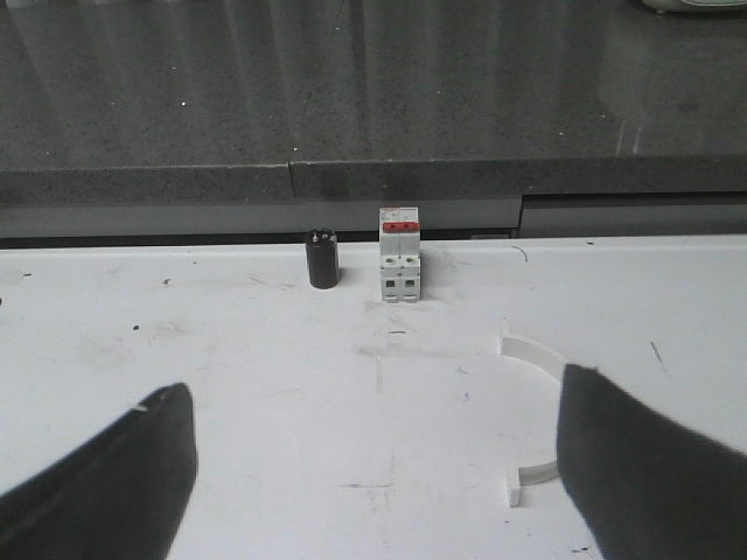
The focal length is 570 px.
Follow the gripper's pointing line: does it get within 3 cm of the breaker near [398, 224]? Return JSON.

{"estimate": false}

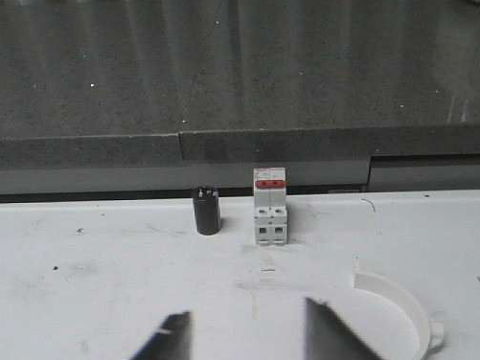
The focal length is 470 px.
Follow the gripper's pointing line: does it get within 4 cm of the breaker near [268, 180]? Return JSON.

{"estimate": false}

